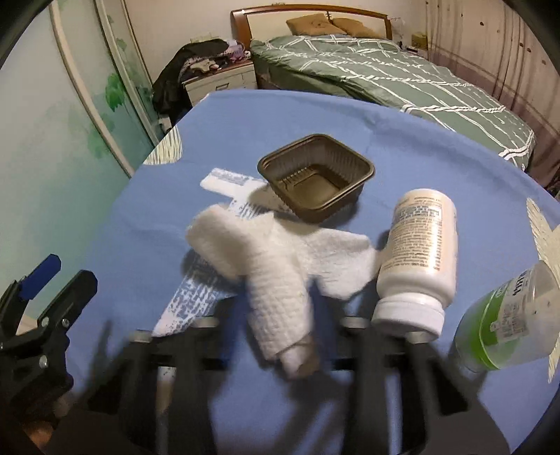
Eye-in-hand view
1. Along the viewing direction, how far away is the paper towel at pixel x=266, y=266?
approximately 11.5 cm
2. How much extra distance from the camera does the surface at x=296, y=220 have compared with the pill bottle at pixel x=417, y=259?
approximately 7.1 cm
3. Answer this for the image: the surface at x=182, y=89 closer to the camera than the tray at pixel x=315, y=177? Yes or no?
no
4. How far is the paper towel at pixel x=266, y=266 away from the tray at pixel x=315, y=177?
approximately 10.1 cm
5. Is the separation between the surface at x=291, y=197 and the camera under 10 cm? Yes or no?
no
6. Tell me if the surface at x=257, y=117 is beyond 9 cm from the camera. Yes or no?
yes
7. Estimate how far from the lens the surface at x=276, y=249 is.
approximately 12.2 cm
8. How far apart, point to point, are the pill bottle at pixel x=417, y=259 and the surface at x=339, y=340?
approximately 5.3 cm
